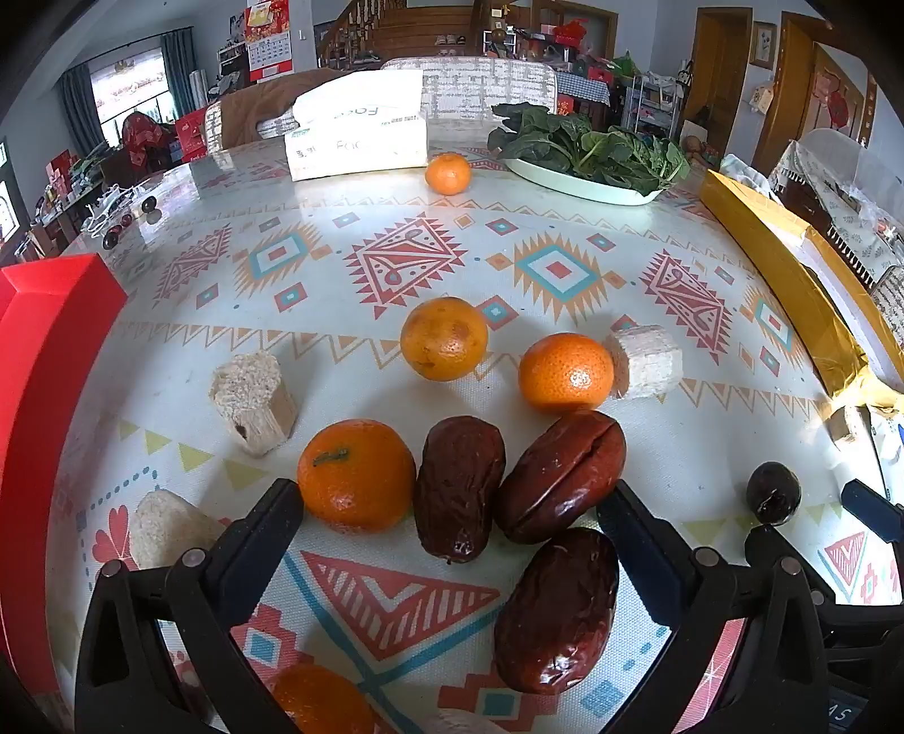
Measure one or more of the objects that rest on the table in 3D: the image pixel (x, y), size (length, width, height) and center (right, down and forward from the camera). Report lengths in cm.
dried red date: [553, 628]; [4.9, 2.9, 2.9]; [2.9, 6.8, 7.6] cm
dried red date: [571, 467]; [4.2, 2.5, 3.1]; [3.2, 3.7, 9.9] cm
pale wooden block: [250, 391]; [3.4, 2.9, 2.4]; [-7.5, 1.4, 12.0] cm

